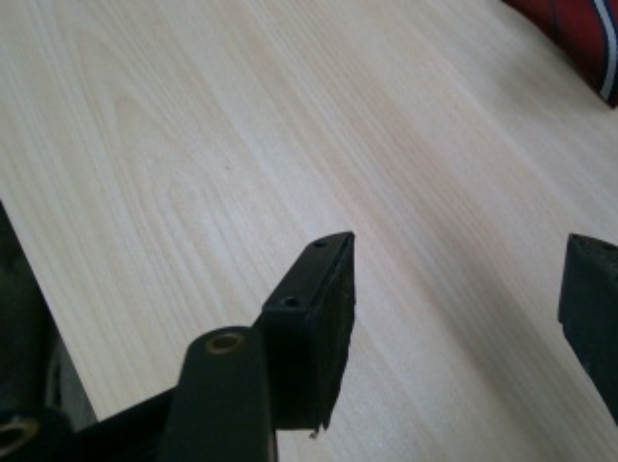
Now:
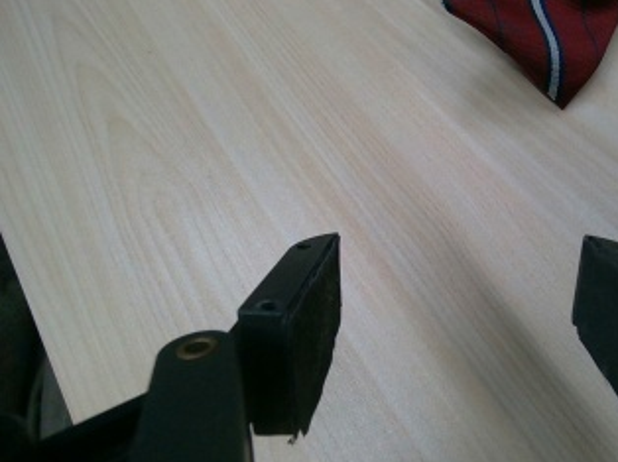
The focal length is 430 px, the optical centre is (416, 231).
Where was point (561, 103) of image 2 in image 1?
[613, 102]
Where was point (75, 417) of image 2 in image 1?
[99, 413]
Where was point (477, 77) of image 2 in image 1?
[520, 67]
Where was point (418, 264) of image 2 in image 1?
[451, 273]
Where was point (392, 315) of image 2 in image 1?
[424, 326]
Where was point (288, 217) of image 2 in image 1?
[313, 216]
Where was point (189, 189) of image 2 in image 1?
[206, 180]
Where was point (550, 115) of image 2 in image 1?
[599, 114]
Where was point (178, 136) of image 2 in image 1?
[191, 121]
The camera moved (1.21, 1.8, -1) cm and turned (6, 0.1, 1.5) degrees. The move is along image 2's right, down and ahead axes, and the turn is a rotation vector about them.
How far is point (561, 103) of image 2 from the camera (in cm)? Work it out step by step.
In image 1: (613, 102)
Lens distortion: small
Without the rotation = (613, 102) rotated by (-6, -0.1, -1.5) degrees = (604, 145)
Parallax in x = 604 - 561 = 43 px
Pixels from centre = 604 - 416 = 188 px
Depth = (focal length * move right - pixels from centre * move ahead) / parallax = (430 * 1.21 - 188 * (-1)) / 43 = (520.3 - (-188)) / 43 = 708.3 / 43 = 16.5 cm
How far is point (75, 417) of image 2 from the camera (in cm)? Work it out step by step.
In image 1: (99, 413)
Lens distortion: small
Without the rotation = (99, 413) rotated by (-6, -0.1, -1.5) degrees = (87, 478)
Parallax in y = 478 - 417 = 61 px
Pixels from centre = 478 - 231 = 247 px
Depth = (focal length * move down - pixels from centre * move ahead) / parallax = (430 * 1.8 - 247 * (-1)) / 61 = (774 - (-247)) / 61 = 1021 / 61 = 16.7 cm
